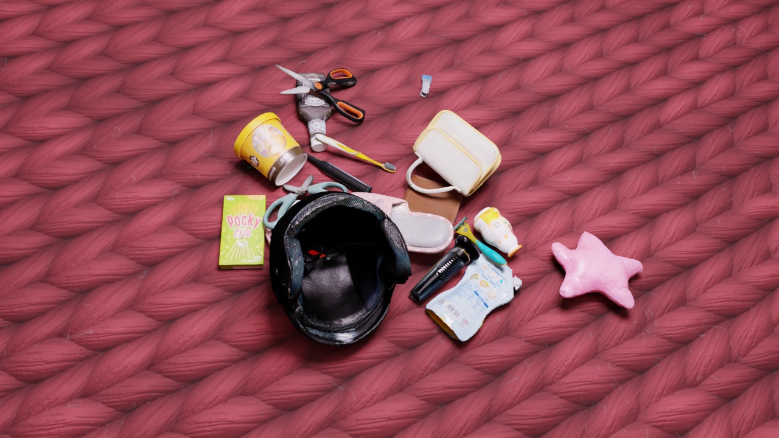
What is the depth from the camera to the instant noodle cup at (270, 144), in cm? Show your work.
Edges: (246, 125), (296, 174)
Actual span parallel to the image plane ≈ 14.7 cm
Span in pixels = √((296 − 246)² + (174 − 125)²) = 70 px
Focal length ≈ 560 px
Depth = focal length × actual span / span in pixels = 560 × 14.7 / 70 = 117.6 cm
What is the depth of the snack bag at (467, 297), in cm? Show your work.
Edges: (440, 327), (507, 265)
Actual span parallel to the image plane ≈ 18.0 cm
Span in pixels = √((507 − 440)² + (327 − 265)²) = 91 px
Depth = focal length × actual span / span in pixels = 560 × 18.0 / 91 = 110.8 cm
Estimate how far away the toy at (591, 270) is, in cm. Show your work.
Edges: (558, 262), (641, 262)
Actual span parallel to the image plane ≈ 17.0 cm
Span in pixels = 641 − 558 = 83 px
Depth = focal length × actual span / span in pixels = 560 × 17.0 / 83 = 114.7 cm
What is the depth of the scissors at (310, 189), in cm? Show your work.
Edges: (263, 225), (344, 185)
Actual span parallel to the image plane ≈ 18.2 cm
Span in pixels = √((344 − 263)² + (225 − 185)²) = 90 px
Depth = focal length × actual span / span in pixels = 560 × 18.2 / 90 = 113.2 cm
